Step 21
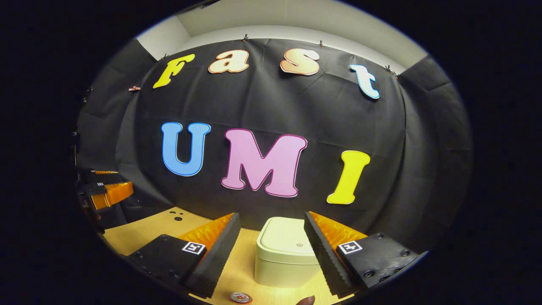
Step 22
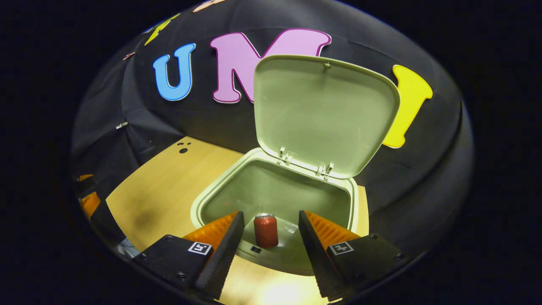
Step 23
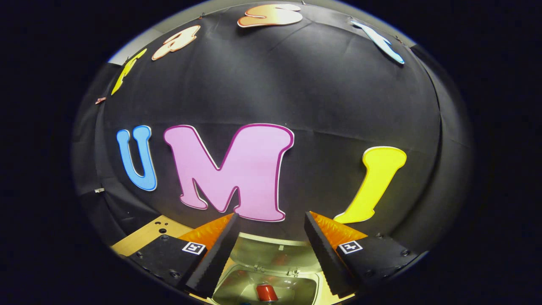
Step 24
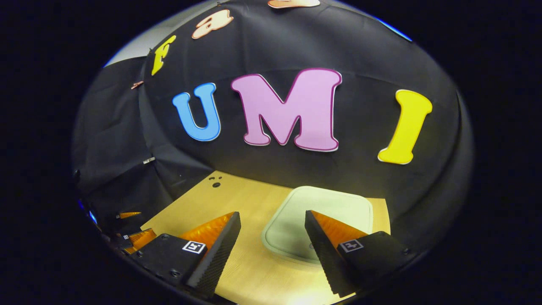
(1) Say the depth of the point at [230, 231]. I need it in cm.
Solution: 10.7 centimetres.
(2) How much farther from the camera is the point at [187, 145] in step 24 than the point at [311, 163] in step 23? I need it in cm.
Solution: 49.3 centimetres.
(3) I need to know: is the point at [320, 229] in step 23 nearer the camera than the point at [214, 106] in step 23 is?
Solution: Yes.
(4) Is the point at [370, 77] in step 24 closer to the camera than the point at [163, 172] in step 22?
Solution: Yes.
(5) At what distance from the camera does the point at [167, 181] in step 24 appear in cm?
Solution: 89.8 centimetres.
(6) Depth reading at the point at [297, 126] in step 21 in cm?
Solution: 54.8 centimetres.
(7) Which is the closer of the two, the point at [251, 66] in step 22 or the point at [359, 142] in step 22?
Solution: The point at [359, 142] in step 22.
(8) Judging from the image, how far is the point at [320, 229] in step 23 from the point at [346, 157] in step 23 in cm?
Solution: 22.2 centimetres.
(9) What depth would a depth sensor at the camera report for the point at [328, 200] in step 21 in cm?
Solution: 57.5 centimetres.
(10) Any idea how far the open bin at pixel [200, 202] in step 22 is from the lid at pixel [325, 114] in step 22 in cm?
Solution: 20.1 centimetres.
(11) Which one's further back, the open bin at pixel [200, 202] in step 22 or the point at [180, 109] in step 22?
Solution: The point at [180, 109] in step 22.
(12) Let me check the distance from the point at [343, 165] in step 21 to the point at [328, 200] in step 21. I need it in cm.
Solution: 19.9 centimetres.
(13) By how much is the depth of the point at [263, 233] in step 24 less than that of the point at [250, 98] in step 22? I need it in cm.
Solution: 17.2 centimetres.
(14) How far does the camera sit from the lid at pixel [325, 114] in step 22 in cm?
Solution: 15.5 centimetres.
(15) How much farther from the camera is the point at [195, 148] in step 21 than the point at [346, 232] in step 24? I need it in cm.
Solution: 50.4 centimetres.
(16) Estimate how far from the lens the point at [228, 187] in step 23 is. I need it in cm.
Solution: 33.4 centimetres.
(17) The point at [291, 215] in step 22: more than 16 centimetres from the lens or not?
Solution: Yes.
